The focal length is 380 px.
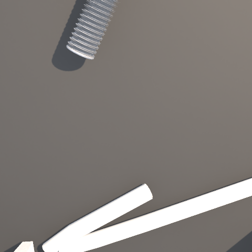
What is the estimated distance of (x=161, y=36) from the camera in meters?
0.13

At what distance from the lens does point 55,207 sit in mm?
150

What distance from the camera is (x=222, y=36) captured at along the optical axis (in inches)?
5.09

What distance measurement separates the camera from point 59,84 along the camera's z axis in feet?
0.44

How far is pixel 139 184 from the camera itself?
0.15 m

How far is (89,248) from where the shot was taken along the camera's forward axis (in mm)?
148

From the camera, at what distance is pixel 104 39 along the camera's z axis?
0.13m

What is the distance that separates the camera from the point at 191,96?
0.14 metres
